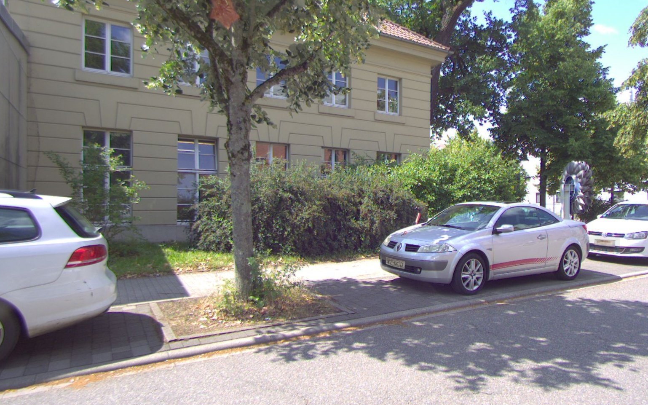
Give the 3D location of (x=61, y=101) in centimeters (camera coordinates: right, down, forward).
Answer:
(-734, -271, 1213)

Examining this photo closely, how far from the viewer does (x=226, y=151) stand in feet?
17.4

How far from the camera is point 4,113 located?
933cm

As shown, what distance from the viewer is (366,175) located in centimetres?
1141

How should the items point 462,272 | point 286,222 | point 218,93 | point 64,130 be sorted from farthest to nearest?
point 64,130, point 286,222, point 462,272, point 218,93

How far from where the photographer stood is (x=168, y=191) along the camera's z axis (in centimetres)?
1348

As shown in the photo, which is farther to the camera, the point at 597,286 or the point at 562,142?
the point at 562,142

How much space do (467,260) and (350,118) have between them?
11168mm

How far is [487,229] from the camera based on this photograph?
21.1ft

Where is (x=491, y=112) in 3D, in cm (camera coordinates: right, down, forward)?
(911, -469, 2197)

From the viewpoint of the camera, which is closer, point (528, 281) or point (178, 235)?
point (528, 281)

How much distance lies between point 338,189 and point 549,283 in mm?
5403

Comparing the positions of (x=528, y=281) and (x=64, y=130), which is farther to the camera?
(x=64, y=130)

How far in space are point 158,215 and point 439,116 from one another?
19.7 m

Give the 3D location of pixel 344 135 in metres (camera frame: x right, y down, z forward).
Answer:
(0.84, -2.58, 16.45)

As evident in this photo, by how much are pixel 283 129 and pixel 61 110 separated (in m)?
6.65

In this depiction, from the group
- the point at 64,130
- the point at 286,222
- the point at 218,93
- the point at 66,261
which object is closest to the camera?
the point at 66,261

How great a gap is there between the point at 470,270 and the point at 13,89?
1099cm

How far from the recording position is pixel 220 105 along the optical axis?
19.1 feet

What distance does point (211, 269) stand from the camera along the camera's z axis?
7.94 meters

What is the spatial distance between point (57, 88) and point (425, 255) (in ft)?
37.5

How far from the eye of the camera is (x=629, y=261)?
9.24 metres

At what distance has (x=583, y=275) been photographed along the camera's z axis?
7.46 m
